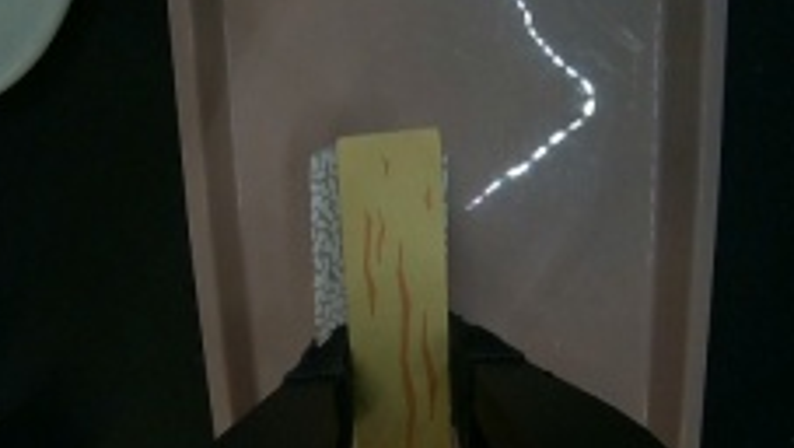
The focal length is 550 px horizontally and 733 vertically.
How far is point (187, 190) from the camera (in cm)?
17.6
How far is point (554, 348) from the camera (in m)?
0.19
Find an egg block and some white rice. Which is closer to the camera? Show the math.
Egg block: pixel (397, 313), depth ~ 12.8 cm
White rice: pixel (330, 236), depth ~ 16.2 cm
Compare the depths: 12.8 < 16.2
Answer: egg block
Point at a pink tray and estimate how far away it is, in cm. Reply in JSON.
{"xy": [589, 369], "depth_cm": 18.9}
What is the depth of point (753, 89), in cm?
17.6
